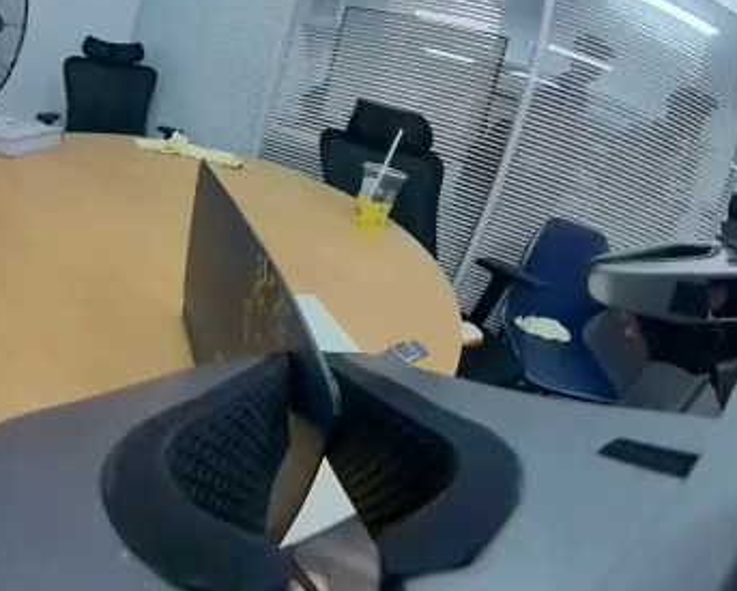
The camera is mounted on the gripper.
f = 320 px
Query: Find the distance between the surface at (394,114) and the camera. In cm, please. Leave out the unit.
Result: 106.6
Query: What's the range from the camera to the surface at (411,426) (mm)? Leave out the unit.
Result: 82
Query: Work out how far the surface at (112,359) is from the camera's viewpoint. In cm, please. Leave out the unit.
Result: 21.0
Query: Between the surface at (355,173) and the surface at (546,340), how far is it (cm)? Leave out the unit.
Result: 87.8
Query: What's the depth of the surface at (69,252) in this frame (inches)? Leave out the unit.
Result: 10.5
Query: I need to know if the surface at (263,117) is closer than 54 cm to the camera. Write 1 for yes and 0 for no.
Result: 0
